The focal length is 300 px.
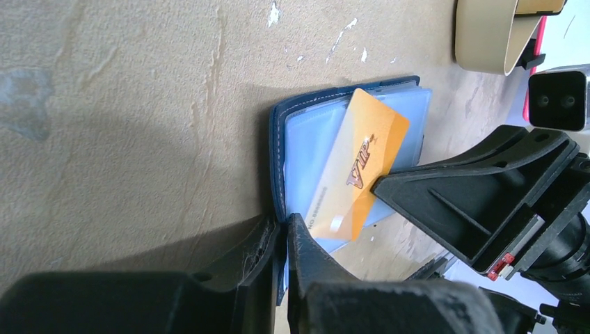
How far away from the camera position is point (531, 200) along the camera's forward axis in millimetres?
184

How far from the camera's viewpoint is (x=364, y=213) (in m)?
0.194

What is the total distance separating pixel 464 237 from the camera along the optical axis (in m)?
0.195

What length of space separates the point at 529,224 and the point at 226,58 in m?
0.192

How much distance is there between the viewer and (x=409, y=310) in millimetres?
31

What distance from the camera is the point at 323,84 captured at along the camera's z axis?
0.150m

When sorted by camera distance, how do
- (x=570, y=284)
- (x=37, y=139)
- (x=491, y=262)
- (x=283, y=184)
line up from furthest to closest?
(x=570, y=284) > (x=491, y=262) > (x=283, y=184) > (x=37, y=139)

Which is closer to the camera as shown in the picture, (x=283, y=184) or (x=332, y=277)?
(x=332, y=277)

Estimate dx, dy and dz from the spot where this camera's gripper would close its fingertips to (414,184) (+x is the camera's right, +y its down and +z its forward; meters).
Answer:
(0.081, -0.016, 0.041)

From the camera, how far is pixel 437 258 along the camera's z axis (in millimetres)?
553

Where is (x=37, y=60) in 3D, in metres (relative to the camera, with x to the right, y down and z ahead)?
(-0.062, -0.026, 0.070)

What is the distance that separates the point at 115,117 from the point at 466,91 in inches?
14.30

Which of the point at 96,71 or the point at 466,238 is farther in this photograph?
the point at 466,238

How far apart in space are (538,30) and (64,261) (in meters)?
0.559

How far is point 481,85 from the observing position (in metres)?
0.384

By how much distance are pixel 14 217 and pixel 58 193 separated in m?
0.010

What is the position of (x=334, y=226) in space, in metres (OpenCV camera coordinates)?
(0.021, 0.034, 0.180)

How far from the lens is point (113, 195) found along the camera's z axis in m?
0.092

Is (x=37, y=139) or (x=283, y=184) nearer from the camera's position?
(x=37, y=139)

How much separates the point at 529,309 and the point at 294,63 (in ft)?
1.545

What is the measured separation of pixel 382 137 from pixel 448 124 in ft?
0.646

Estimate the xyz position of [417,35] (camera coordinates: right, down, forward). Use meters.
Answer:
(0.083, -0.095, 0.209)

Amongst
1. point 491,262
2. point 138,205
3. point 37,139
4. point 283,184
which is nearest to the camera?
point 37,139

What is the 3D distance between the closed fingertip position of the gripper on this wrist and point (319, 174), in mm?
30

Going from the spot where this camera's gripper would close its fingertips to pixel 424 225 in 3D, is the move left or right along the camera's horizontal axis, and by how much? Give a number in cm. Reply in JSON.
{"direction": "right", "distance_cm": 8.7}

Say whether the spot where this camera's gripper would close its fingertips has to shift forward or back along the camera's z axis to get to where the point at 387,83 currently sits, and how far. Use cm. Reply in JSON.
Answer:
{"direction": "forward", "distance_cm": 4.4}

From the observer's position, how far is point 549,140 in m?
0.182
